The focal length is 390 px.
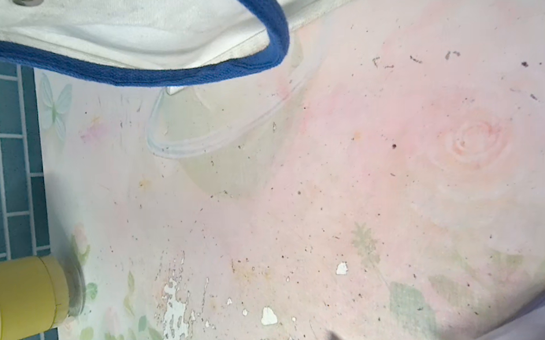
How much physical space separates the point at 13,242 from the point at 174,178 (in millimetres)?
412

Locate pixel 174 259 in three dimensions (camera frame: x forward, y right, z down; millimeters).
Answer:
(467, -118, 103)

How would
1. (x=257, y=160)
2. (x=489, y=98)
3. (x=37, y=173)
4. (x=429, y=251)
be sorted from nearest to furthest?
1. (x=489, y=98)
2. (x=429, y=251)
3. (x=257, y=160)
4. (x=37, y=173)

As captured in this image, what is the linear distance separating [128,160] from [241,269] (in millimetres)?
223

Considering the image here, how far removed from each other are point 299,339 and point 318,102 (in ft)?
0.67

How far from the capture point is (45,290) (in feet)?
1.86

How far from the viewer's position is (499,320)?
0.26m

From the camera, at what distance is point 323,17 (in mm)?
334

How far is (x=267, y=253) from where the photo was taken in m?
0.38

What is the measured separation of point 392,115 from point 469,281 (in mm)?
125

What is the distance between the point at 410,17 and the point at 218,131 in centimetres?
21.0

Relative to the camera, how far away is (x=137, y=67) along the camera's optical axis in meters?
0.33

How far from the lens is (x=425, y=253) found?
0.941ft

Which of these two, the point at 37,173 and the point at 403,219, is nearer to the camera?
the point at 403,219

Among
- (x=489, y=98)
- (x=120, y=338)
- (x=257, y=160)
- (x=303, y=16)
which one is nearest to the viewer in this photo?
(x=489, y=98)

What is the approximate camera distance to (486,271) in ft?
0.86

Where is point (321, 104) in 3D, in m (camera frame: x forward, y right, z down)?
(0.338, 0.042, -0.051)

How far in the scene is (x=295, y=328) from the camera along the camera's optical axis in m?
0.36

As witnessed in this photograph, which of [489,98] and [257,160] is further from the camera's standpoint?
[257,160]

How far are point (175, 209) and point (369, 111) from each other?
26.0 centimetres

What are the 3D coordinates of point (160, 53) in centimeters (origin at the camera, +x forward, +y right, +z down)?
(32.1, -8.9, -8.5)

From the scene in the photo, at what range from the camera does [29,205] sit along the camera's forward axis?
0.70 meters

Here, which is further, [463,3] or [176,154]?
[176,154]
